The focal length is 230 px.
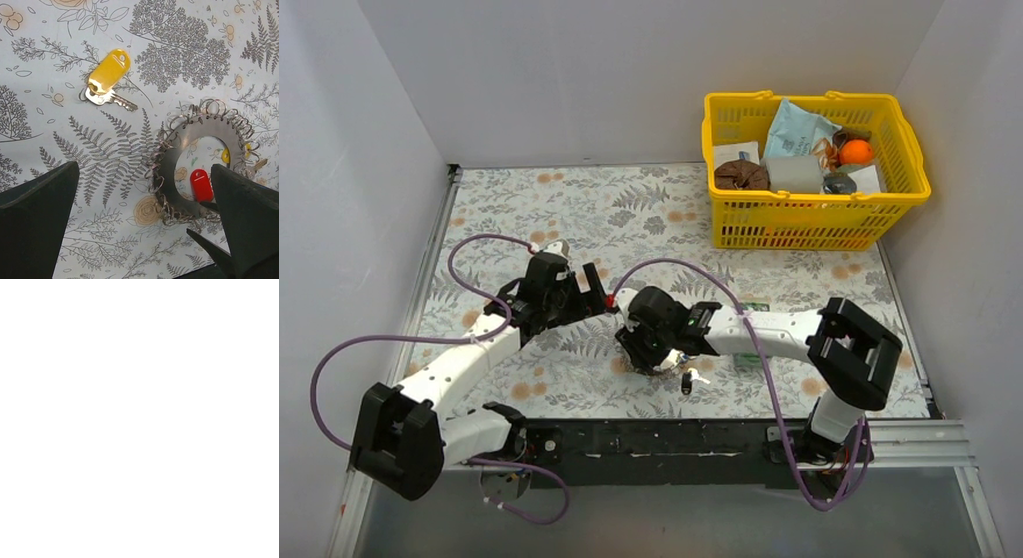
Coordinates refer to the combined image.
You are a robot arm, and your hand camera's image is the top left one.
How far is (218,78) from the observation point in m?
0.265

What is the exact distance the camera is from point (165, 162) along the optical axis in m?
0.258

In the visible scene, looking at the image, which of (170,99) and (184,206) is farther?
(184,206)

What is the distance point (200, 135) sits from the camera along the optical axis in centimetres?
26.9

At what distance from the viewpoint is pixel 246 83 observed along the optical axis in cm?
28.5

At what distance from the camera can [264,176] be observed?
34.3 centimetres

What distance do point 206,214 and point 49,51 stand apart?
26.6 centimetres

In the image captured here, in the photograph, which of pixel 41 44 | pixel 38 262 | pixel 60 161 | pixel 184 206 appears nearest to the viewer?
pixel 38 262

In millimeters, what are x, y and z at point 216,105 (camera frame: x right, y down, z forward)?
(92, -41, 272)

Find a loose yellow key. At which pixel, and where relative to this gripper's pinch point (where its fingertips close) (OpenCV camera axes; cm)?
[110,72], offset (-2.9, -8.0, 5.9)

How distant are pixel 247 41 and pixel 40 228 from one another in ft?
0.953

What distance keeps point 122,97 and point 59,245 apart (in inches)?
5.63

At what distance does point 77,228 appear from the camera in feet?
0.768

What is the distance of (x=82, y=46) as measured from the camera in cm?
19.7

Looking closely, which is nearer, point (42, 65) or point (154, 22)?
point (42, 65)

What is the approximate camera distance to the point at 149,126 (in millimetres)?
242

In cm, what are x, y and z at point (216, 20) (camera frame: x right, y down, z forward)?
(8.4, -13.0, 24.6)

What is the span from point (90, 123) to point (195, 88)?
12.3 centimetres
